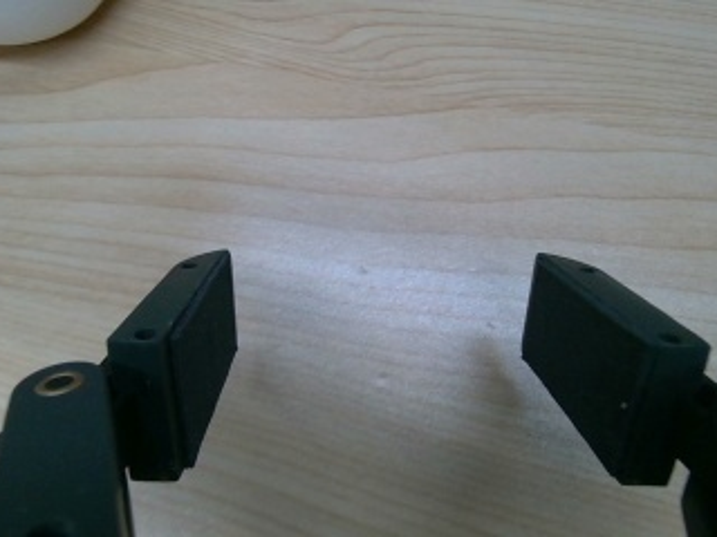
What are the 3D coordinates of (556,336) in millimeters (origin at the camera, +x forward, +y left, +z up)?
(88, -35, -12)

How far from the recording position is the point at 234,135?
0.140 m

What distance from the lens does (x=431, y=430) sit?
108mm

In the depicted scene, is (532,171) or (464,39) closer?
(532,171)

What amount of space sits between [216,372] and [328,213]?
0.193 ft

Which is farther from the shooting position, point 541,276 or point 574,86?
point 574,86

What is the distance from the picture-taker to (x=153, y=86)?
147 mm

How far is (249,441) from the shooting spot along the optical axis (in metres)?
0.105

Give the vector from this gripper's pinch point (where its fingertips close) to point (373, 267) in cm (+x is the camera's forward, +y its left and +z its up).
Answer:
(1.1, 0.1, 0.7)

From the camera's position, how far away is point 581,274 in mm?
88

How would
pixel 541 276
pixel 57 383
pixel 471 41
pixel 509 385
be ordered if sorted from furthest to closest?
1. pixel 471 41
2. pixel 509 385
3. pixel 541 276
4. pixel 57 383

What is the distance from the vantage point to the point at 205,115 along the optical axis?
0.143 meters

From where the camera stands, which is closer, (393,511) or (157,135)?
(393,511)

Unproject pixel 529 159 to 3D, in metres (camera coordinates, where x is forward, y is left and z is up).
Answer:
(0.139, -0.048, 0.031)

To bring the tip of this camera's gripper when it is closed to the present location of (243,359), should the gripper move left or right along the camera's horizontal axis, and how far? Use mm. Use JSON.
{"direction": "left", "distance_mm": 31}

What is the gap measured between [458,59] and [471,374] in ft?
0.328

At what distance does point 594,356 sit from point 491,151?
0.257 feet

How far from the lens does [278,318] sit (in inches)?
4.62

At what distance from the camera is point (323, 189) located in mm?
133

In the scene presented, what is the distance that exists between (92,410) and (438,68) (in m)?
0.137

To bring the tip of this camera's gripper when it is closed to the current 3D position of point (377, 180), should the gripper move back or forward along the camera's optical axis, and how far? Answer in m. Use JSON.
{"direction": "forward", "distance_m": 0.022}

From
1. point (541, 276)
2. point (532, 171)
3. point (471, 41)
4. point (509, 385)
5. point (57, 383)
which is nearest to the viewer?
point (57, 383)

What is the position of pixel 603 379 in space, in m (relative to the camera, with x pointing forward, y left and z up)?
(0.076, -0.038, -0.017)

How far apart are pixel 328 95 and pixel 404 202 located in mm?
43

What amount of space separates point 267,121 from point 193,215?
36 mm

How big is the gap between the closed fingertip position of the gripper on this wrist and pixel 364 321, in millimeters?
9

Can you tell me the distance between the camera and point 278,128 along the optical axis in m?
0.141
